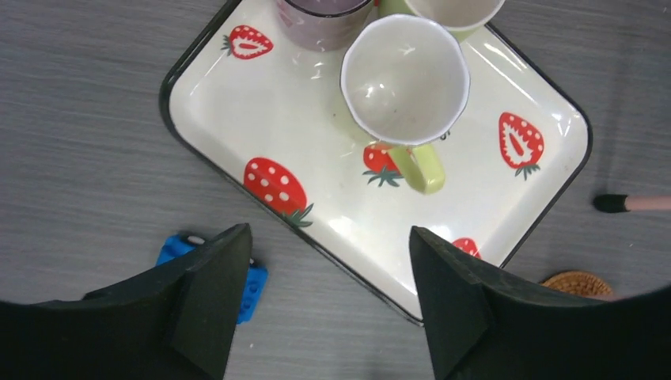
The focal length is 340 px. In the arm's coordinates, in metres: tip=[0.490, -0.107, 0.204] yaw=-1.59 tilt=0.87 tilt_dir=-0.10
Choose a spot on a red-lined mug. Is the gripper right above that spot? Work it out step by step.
Red-lined mug: at (320, 23)
Where the gripper would land: (312, 209)
Offset right in the picture ≈ 0.001 m
Offset up in the picture ≈ 0.139 m
Picture right, in the arm's axes = (cos(yaw), sin(yaw)) = (cos(-1.59), sin(-1.59)) = (-0.019, -1.000)
Picture up, in the arm's axes = (-sin(yaw), cos(yaw)) = (1.000, -0.019)
Move = offset right × picture right + offset up × picture up = 0.001 × (-0.019, -1.000) + 0.139 × (1.000, -0.019) = (0.139, -0.004) m
Target = tip + move = (0.490, -0.107) + (0.139, -0.004) = (0.629, -0.111) m
Length of the move = √(0.139² + (-0.004)²) = 0.139 m
Lined up (within 0.02 m)? 0.139 ≥ 0.02, so no
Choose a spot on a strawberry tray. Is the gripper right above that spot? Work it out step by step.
Strawberry tray: at (250, 87)
Where the gripper would land: (312, 209)
Offset right in the picture ≈ -0.058 m
Offset up in the picture ≈ 0.113 m
Picture right, in the arm's axes = (cos(yaw), sin(yaw)) = (cos(-1.59), sin(-1.59)) = (-0.019, -1.000)
Picture up, in the arm's axes = (-sin(yaw), cos(yaw)) = (1.000, -0.019)
Move = offset right × picture right + offset up × picture up = -0.058 × (-0.019, -1.000) + 0.113 × (1.000, -0.019) = (0.114, 0.056) m
Target = tip + move = (0.490, -0.107) + (0.114, 0.056) = (0.604, -0.051) m
Length of the move = √(0.114² + 0.056²) = 0.127 m
Lined up (within 0.02 m)? 0.127 ≥ 0.02, so no
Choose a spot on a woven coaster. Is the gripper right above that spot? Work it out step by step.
Woven coaster: at (576, 283)
Where the gripper would land: (312, 209)
Offset right in the picture ≈ 0.275 m
Offset up in the picture ≈ -0.078 m
Picture right, in the arm's axes = (cos(yaw), sin(yaw)) = (cos(-1.59), sin(-1.59)) = (-0.019, -1.000)
Picture up, in the arm's axes = (-sin(yaw), cos(yaw)) = (1.000, -0.019)
Move = offset right × picture right + offset up × picture up = 0.275 × (-0.019, -1.000) + (-0.078) × (1.000, -0.019) = (-0.083, -0.274) m
Target = tip + move = (0.490, -0.107) + (-0.083, -0.274) = (0.407, -0.381) m
Length of the move = √((-0.083)² + (-0.274)²) = 0.286 m
Lined up (within 0.02 m)? 0.286 ≥ 0.02, so no
